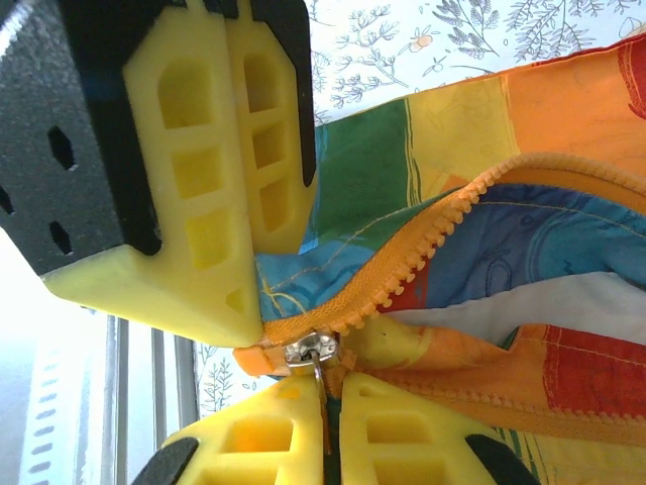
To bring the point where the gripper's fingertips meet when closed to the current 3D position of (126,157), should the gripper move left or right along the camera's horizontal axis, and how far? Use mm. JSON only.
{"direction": "left", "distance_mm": 28}

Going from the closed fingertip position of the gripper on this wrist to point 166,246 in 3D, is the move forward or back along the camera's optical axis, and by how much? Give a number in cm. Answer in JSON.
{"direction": "back", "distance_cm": 3.2}

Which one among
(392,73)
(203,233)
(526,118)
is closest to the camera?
(203,233)

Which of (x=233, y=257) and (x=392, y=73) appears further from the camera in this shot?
(x=392, y=73)

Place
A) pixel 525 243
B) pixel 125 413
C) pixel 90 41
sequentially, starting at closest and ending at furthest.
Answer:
pixel 90 41 < pixel 525 243 < pixel 125 413

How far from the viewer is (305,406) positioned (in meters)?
0.07

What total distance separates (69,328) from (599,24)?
1.355 feet

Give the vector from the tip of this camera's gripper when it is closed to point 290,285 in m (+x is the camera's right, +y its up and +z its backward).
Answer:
(-0.009, 0.027, 0.011)

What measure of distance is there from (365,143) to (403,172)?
1.23 inches

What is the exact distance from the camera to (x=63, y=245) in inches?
2.58

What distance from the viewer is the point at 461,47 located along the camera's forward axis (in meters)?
0.27

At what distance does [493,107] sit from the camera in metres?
0.22

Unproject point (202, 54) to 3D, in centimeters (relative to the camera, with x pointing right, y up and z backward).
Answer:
(-1.9, 2.9, -6.1)

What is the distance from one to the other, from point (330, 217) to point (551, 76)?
0.15 m

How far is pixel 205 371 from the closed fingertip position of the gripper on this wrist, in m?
0.17

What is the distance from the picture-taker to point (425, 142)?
0.749 ft

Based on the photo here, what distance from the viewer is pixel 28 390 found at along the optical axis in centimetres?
28.5

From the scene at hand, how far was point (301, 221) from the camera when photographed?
0.307ft

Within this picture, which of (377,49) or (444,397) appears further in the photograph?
(377,49)

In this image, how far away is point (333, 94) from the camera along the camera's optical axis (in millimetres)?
292

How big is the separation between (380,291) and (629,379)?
0.12m

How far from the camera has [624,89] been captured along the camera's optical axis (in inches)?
8.23

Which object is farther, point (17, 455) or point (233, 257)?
point (17, 455)

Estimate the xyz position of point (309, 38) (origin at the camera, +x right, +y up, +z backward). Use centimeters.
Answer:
(-0.4, 4.5, -8.7)

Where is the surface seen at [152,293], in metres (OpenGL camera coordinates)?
(-0.028, -0.008, -0.063)

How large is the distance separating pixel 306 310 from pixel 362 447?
29 mm

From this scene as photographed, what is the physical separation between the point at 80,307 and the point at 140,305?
28.0 cm
